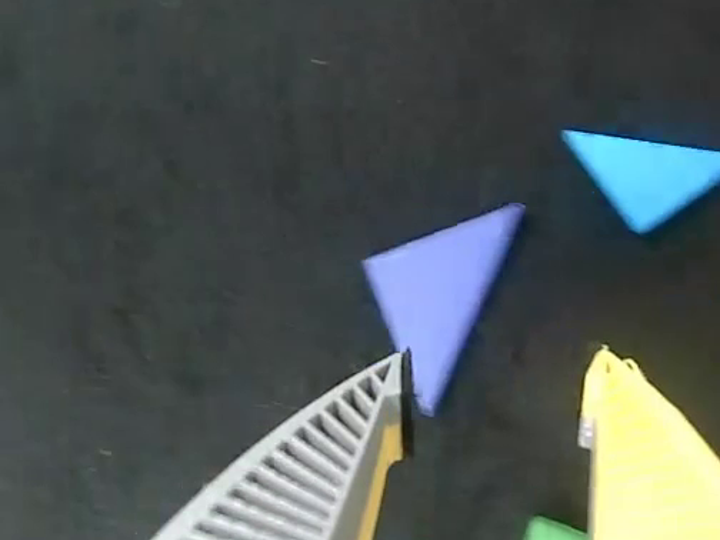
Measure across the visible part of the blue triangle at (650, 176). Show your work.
True size ≈ 2.4 cm
Opposite edges: (642, 232), (655, 143)
Size in the image = sqrt((655 - 642)^2 + (232 - 143)^2) = 90 px
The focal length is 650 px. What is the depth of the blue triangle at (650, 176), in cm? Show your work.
Depth = focal length * true size / size in the image = 650 * 2.4 / 90 = 17.3 cm
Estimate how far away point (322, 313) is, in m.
0.195
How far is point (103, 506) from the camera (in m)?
0.207
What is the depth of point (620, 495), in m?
0.092
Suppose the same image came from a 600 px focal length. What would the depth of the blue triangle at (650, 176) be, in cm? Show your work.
Depth = focal length * true size / size in the image = 600 * 2.4 / 90 = 16.0 cm
